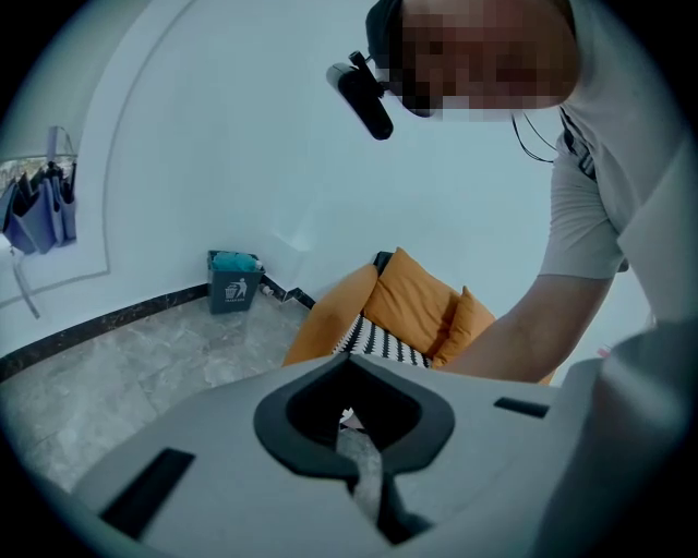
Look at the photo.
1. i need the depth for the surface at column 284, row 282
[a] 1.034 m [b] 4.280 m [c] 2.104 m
[a]
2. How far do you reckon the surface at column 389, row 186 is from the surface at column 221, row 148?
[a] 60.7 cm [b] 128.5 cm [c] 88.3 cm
[c]
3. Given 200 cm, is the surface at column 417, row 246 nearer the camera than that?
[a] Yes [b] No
[a]
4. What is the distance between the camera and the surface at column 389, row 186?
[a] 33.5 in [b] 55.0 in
[a]
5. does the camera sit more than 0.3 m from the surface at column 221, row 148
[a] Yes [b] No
[a]
